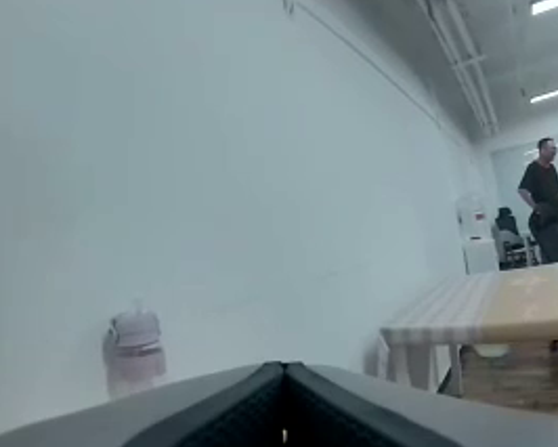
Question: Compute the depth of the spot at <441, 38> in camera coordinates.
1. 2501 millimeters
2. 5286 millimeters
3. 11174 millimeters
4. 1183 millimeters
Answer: 1.

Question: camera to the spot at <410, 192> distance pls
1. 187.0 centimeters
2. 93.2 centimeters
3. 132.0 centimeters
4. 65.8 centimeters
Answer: 1.

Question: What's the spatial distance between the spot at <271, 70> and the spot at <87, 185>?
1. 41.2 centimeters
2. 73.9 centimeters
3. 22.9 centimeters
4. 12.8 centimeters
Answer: 2.

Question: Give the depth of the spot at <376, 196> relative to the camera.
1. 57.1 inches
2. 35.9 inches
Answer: 1.

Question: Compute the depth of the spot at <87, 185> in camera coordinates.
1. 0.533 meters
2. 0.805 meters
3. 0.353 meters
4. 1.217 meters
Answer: 1.

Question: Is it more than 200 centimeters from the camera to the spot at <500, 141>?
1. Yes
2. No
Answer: 1.

